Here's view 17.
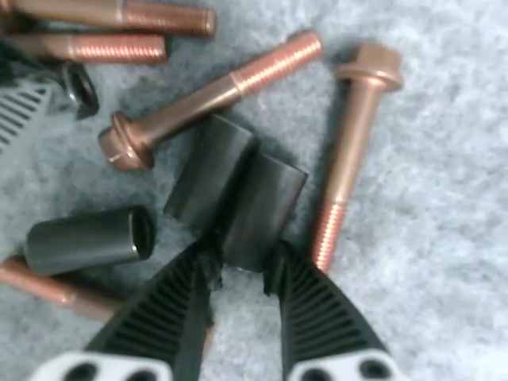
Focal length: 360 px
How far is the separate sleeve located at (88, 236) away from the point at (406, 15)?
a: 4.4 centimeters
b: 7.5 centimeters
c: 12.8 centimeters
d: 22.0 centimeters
c

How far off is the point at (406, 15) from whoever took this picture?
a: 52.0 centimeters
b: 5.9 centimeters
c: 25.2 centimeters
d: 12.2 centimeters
d

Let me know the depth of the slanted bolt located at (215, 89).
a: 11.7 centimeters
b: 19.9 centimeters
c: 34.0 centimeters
a

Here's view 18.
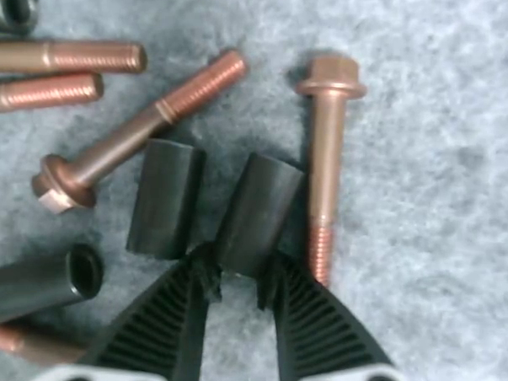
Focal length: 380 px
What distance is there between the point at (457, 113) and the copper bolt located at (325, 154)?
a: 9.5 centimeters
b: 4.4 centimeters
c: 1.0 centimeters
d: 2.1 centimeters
b

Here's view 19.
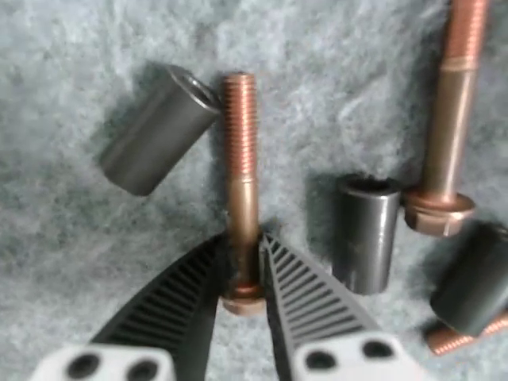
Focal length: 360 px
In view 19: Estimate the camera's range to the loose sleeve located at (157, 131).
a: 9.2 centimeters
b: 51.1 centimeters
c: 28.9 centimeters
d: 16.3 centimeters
a

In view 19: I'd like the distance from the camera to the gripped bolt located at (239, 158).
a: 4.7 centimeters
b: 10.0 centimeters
b

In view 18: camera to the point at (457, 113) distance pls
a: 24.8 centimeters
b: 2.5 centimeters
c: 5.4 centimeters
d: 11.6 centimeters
d

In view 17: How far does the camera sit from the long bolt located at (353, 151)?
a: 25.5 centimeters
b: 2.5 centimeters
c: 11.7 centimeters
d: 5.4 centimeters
c

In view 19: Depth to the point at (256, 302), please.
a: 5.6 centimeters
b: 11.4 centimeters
b

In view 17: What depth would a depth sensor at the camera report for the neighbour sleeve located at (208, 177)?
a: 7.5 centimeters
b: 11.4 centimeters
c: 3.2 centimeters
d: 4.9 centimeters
b

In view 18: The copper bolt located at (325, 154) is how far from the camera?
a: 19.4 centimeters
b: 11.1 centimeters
b

